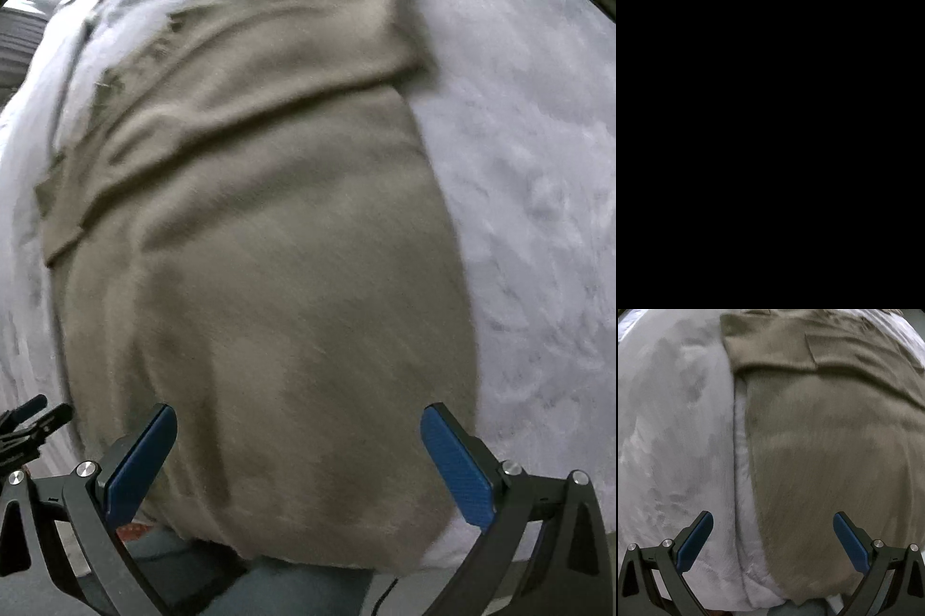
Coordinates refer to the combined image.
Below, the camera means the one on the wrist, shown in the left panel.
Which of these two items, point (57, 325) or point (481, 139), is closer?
point (481, 139)

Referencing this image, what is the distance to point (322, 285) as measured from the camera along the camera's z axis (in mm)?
157

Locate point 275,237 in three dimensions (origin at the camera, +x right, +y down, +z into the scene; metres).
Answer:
(-0.019, -0.041, 0.166)

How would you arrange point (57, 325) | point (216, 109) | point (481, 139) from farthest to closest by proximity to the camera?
1. point (57, 325)
2. point (216, 109)
3. point (481, 139)

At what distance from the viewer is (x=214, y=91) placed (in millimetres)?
183

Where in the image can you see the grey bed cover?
(567, 237)

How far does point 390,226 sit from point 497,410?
114 mm

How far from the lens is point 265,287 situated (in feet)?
0.551

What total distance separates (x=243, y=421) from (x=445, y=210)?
6.73 inches

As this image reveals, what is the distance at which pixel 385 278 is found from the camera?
0.146 meters

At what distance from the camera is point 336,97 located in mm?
150

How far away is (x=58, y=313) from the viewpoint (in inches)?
11.11

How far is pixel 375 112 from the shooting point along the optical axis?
5.63 inches

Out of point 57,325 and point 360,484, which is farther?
point 57,325

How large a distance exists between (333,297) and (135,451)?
119 millimetres

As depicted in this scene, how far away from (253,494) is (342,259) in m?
0.168

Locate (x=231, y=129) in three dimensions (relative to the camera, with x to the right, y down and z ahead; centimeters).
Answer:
(-5.4, -12.9, 17.7)

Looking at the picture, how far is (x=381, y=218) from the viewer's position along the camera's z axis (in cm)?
14.6
